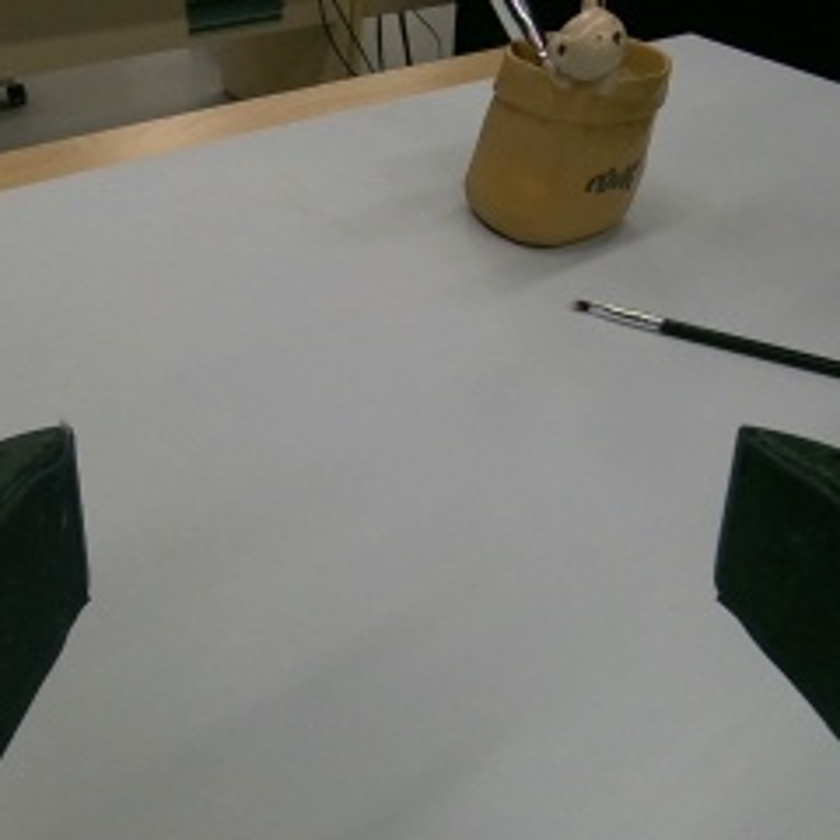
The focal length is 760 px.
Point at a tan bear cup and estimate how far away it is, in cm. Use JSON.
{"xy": [554, 169], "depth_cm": 34.0}
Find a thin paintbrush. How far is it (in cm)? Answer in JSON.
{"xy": [624, 316], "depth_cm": 32.6}
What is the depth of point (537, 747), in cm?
18.8
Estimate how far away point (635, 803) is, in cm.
17.9
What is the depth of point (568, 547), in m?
0.23
